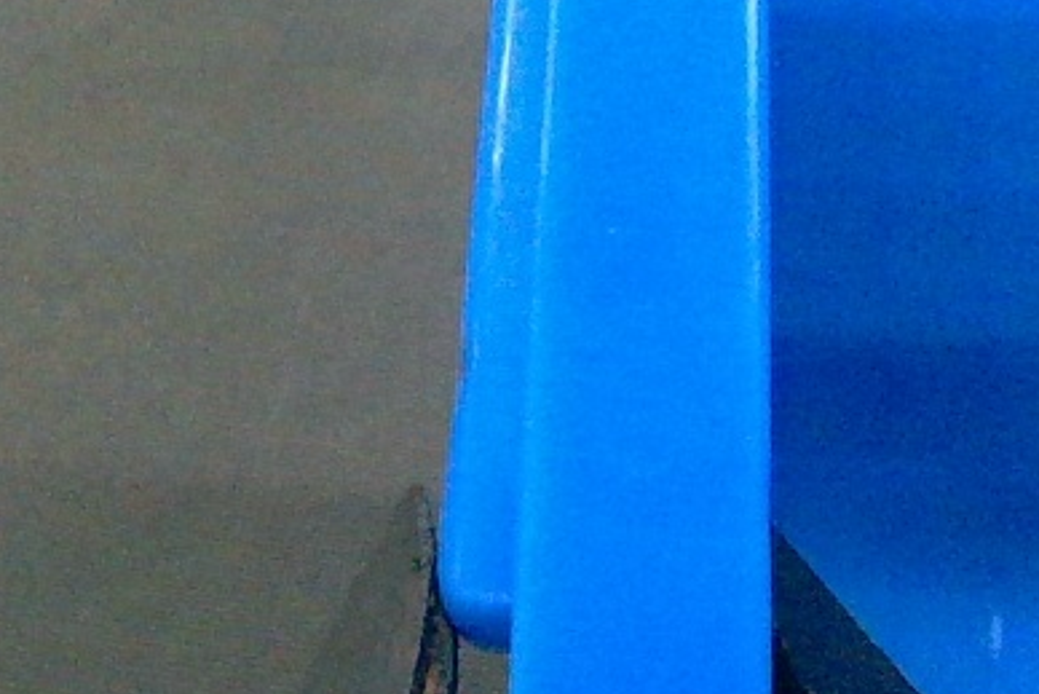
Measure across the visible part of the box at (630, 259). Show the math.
True size ≈ 2.0 cm
Edges: (470, 260), (768, 259)
Size in pixels = √((768 − 470)² + (260 − 259)²) = 298 px
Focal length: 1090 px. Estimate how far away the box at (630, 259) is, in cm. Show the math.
Distance = focal length × true size ÷ size in pixels = 1090 × 2.0 ÷ 298 = 7.3 cm
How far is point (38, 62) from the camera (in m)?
0.645
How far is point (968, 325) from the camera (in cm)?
24.1
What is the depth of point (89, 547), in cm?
39.9
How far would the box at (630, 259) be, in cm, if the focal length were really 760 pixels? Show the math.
Distance = focal length × true size ÷ size in pixels = 760 × 2.0 ÷ 298 = 5.1 cm
